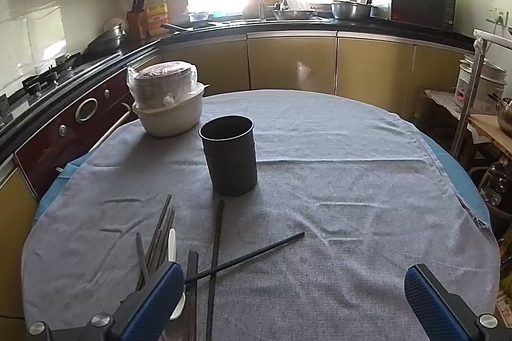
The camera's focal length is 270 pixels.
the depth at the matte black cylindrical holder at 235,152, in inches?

14.4 in

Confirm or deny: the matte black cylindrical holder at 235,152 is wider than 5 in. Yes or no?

no

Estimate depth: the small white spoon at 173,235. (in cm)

34.2 cm

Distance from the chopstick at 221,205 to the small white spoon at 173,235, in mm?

86 mm

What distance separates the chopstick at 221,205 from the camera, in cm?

39.0 cm

